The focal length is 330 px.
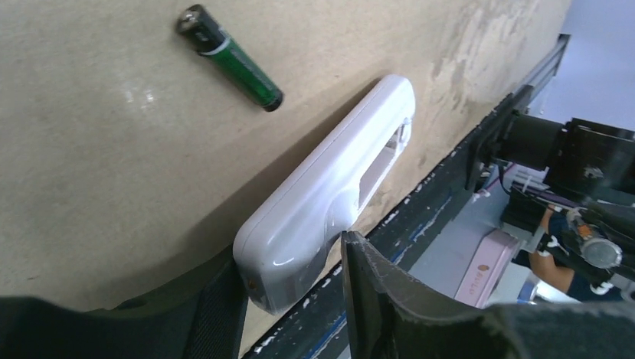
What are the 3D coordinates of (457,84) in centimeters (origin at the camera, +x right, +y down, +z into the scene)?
(11.8, -8.0, 27.6)

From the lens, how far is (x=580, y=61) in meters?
0.570

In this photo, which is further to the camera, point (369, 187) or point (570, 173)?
point (570, 173)

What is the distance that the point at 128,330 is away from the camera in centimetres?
4.7

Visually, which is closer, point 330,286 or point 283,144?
point 283,144

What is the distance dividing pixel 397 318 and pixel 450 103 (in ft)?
0.840

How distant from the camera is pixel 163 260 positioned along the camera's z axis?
0.397ft

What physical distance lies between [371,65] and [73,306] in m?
0.160

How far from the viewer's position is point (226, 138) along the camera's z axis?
0.398ft

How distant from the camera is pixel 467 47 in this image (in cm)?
26.1

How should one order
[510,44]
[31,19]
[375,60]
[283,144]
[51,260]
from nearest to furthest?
[31,19]
[51,260]
[283,144]
[375,60]
[510,44]

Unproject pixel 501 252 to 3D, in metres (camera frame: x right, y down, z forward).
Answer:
(0.394, 0.157, 0.695)

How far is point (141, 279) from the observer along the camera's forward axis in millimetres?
117

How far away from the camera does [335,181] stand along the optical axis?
13.6 cm

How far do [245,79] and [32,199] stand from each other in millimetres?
66

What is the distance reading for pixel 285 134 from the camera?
143 mm

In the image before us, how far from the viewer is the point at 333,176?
0.443 feet

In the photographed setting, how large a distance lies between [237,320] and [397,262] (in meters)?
0.229

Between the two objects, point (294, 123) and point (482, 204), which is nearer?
point (294, 123)

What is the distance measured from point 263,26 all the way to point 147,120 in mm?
51

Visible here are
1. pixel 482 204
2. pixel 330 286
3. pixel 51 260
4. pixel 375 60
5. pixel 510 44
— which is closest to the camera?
pixel 51 260

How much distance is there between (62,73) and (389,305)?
93 millimetres

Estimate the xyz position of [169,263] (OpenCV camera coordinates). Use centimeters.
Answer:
(-5.6, 3.2, 12.4)
